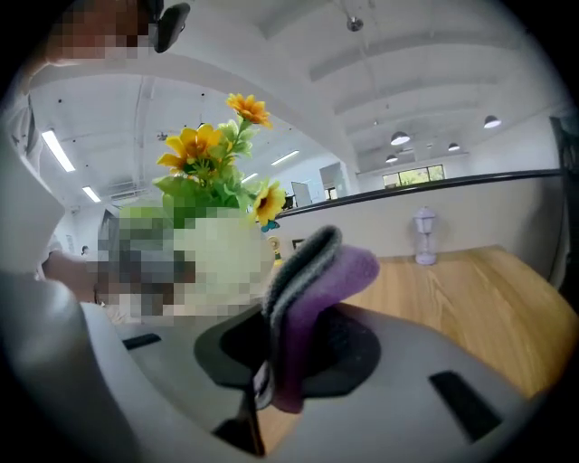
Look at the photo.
What is the distance between the camera and pixel (378, 292)? Reply in plain English.
I'd estimate 12.3in.
How far from the camera would you say pixel (363, 136) is? Reply in plain English.
Maybe 155.8in.
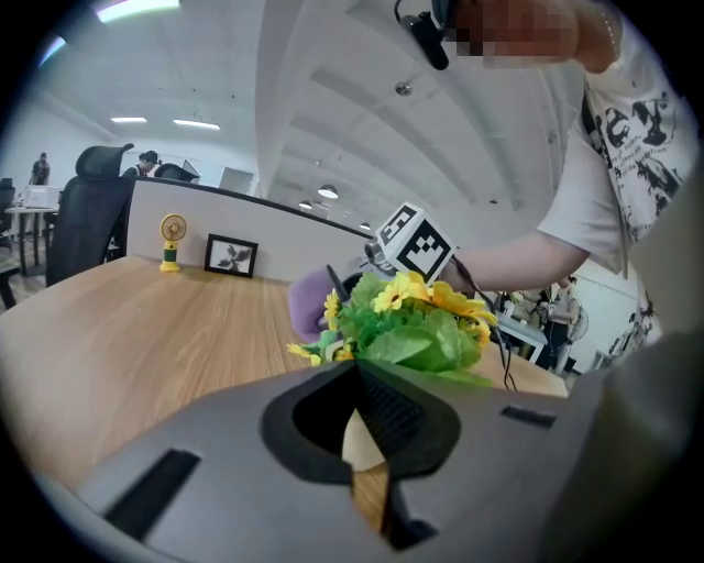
What is the distance between the camera and pixel (311, 145)? Reply in plain English.
I'd estimate 137.9in.
How far from the camera would you say pixel (377, 383) is? Reply in plain English.
Maybe 3.2in.
